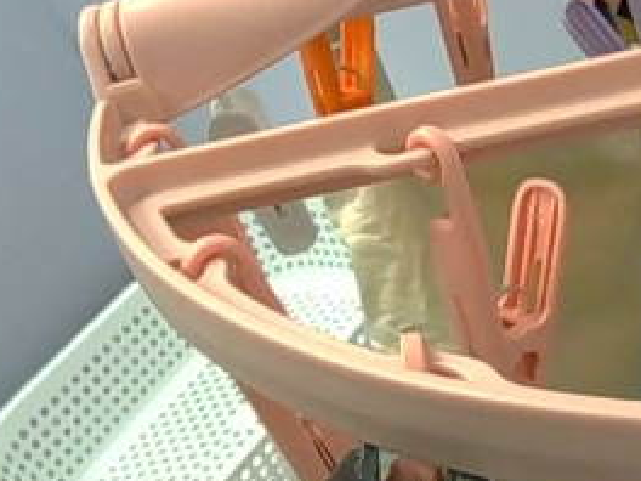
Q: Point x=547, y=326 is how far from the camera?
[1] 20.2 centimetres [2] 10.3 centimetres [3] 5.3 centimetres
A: 1
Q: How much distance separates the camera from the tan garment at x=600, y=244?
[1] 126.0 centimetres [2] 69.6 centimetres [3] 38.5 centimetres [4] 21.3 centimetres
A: 4
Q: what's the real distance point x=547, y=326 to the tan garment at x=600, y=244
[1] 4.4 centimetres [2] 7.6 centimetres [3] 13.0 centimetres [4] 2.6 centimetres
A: 4
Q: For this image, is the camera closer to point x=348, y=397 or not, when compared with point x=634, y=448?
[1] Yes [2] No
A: 2
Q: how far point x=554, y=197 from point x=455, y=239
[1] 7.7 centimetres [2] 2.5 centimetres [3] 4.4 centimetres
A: 2
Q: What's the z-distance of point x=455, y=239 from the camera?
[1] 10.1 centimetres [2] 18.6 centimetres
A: 2
